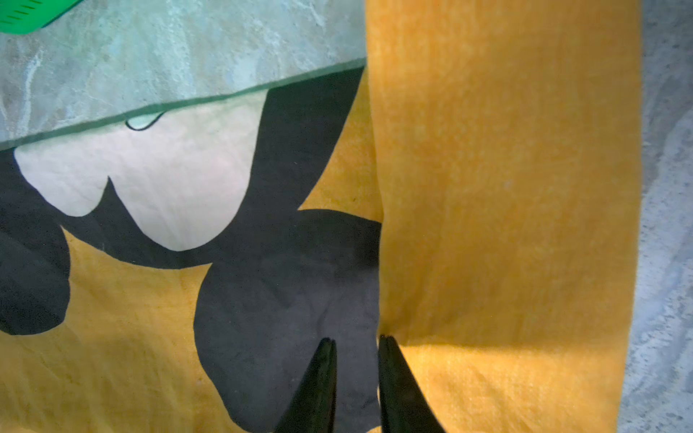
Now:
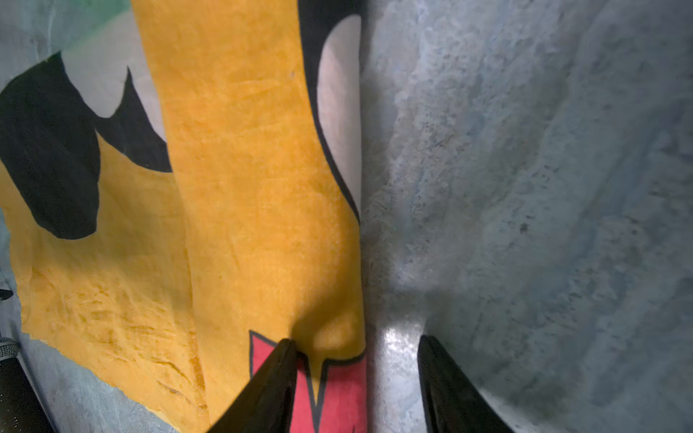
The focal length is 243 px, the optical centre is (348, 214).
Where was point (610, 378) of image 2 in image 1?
out of view
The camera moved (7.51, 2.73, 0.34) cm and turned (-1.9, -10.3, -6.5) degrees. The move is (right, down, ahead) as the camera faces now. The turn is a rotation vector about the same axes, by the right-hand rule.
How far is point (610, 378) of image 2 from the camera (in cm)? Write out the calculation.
Same point in image 1: out of view, so can't triangulate
Depth ≈ 7.4 cm
